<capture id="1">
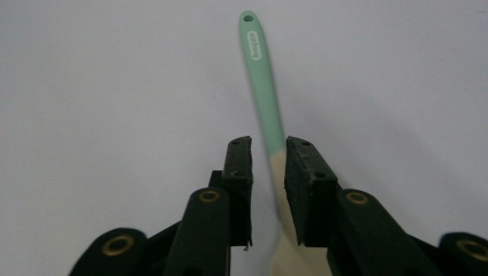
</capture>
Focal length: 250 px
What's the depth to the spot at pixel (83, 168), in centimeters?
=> Roughly 15.1 cm.
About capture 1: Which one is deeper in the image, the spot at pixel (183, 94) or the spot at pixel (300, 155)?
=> The spot at pixel (183, 94).
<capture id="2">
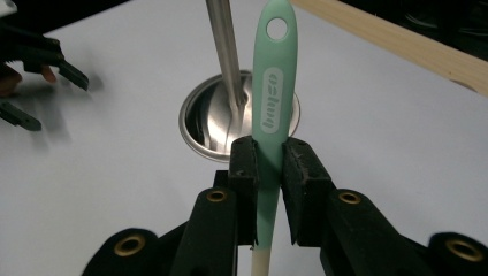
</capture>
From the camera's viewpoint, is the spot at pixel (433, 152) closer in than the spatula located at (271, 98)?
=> Nope.
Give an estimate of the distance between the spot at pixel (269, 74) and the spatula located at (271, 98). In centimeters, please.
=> Roughly 0.9 cm.
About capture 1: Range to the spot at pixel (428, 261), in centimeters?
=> Roughly 4.9 cm.
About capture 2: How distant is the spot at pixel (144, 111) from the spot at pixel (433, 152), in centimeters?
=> Roughly 33.5 cm.
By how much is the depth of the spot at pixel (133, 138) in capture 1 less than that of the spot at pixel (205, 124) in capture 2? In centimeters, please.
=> 14.1 cm.
